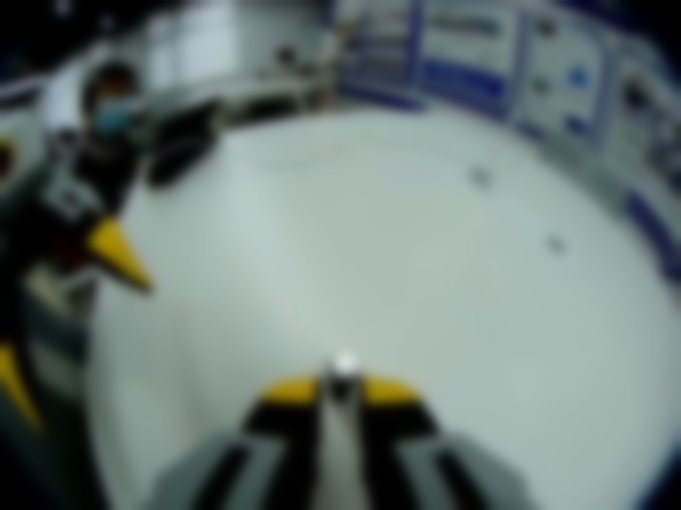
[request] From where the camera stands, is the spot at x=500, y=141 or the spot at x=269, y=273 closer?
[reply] Pretty sure it's the spot at x=269, y=273.
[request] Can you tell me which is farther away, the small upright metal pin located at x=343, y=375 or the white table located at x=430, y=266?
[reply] The white table is further away.
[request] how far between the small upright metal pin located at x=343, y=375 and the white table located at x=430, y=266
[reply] About 15.8 cm apart.
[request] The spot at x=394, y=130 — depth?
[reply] Its depth is about 55.7 cm.
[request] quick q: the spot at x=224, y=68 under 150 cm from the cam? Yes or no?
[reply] No
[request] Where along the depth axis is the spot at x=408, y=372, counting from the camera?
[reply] Maybe 15.4 cm.
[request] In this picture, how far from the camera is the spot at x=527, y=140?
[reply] About 140.8 cm from the camera.
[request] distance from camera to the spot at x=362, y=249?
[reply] It's 24.0 cm away.
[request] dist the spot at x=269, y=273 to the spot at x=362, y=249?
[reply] Looks like 9.1 cm.
